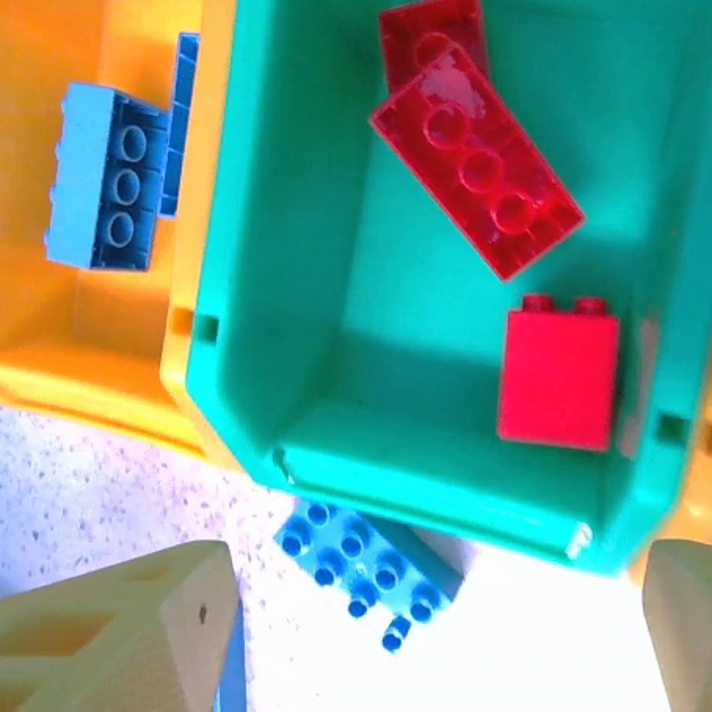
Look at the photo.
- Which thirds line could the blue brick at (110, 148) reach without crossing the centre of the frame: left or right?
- left
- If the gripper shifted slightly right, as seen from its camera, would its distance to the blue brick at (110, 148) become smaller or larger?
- larger
